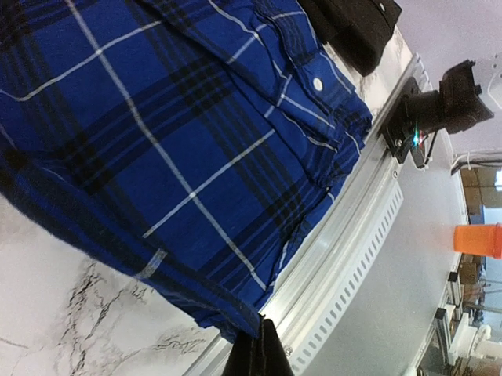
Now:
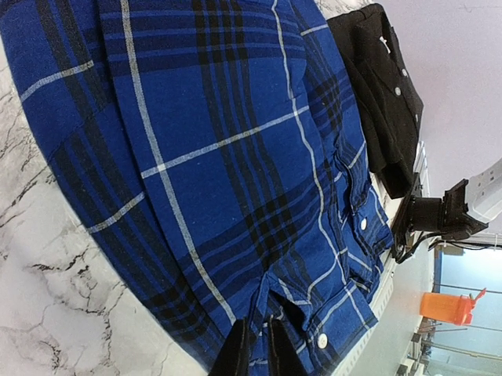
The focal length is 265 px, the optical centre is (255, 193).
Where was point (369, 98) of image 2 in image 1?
out of view
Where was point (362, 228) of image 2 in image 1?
[316, 87]
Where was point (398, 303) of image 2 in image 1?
[416, 220]
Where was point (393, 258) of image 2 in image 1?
[394, 158]
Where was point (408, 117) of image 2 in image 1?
[368, 4]
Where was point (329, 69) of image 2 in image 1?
out of view
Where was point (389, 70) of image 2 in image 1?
out of view
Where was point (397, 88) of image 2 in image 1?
out of view
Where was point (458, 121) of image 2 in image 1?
[446, 21]
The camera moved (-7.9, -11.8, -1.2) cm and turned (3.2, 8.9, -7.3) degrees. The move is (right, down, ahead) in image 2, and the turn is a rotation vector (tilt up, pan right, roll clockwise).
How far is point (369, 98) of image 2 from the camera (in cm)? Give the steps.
In image 1: out of view, so can't triangulate
Depth by eye ≈ 24.2 cm
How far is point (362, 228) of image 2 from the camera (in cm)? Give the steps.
In image 1: (316, 87)
Lens distortion: too large to triangulate
Depth by eye ≈ 26.0 cm
